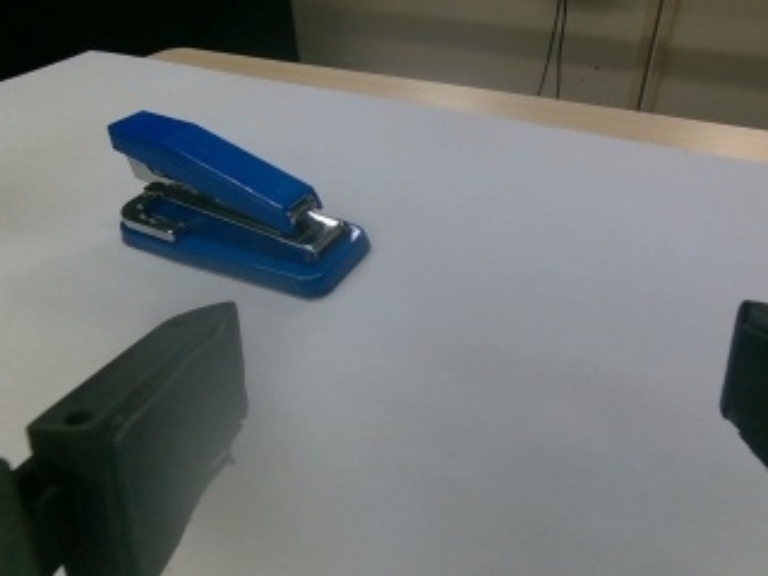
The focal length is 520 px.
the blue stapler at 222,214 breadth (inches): 2.3
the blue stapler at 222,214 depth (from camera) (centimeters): 25.2
